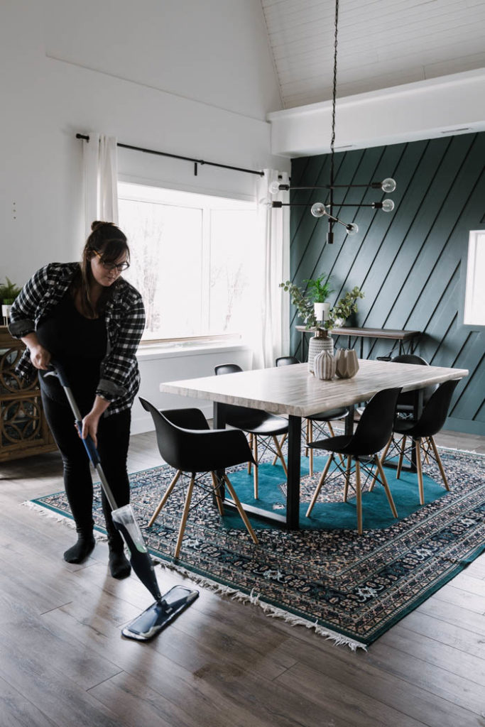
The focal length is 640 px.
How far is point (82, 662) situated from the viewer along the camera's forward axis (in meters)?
2.20

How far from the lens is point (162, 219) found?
630 cm

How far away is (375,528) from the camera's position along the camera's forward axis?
136 inches

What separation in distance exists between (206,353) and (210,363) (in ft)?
0.37

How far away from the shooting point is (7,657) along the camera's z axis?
7.27 feet

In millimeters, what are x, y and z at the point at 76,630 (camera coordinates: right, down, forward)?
(-625, 1003, 2400)

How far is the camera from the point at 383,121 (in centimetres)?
588

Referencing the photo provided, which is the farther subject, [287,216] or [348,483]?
[287,216]

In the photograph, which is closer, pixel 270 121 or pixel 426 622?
pixel 426 622

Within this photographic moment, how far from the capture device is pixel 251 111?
658 cm

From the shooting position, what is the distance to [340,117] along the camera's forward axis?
6195 millimetres

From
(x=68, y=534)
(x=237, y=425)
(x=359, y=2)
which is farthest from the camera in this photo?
(x=359, y=2)

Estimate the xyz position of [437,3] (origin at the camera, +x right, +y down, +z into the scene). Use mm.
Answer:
(1632, -3017, 5352)

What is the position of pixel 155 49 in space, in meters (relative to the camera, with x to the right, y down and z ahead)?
(-0.76, -2.74, 5.57)

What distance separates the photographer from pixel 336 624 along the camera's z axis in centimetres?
246

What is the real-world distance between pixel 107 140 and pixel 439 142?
3.00 metres

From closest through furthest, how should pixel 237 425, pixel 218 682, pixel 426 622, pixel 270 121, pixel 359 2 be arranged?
1. pixel 218 682
2. pixel 426 622
3. pixel 237 425
4. pixel 359 2
5. pixel 270 121

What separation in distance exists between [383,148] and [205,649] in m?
5.30

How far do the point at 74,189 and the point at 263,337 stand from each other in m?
2.59

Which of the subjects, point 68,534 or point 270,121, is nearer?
point 68,534

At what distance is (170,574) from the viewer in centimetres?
288

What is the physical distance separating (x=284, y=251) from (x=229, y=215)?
0.71m

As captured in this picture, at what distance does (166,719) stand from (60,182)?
13.5 ft
